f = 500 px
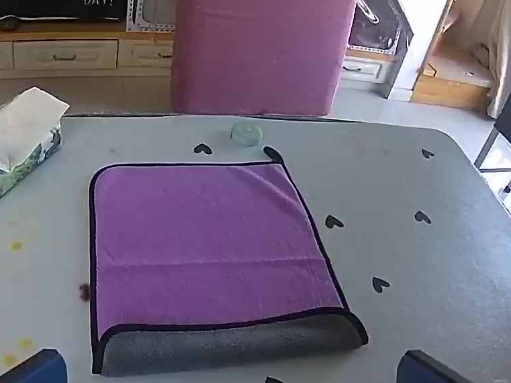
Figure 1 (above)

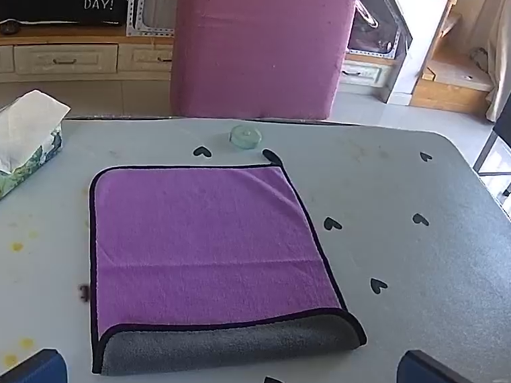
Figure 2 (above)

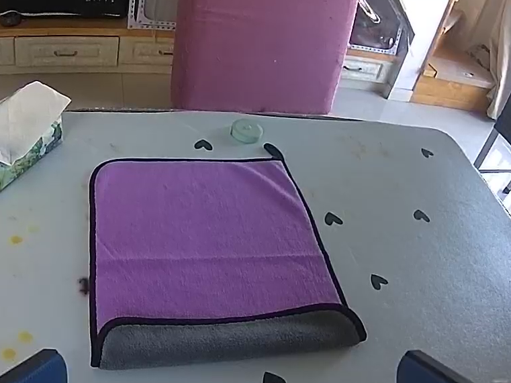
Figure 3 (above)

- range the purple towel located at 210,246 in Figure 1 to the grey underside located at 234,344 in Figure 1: 15 cm
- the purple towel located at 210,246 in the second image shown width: 29 cm
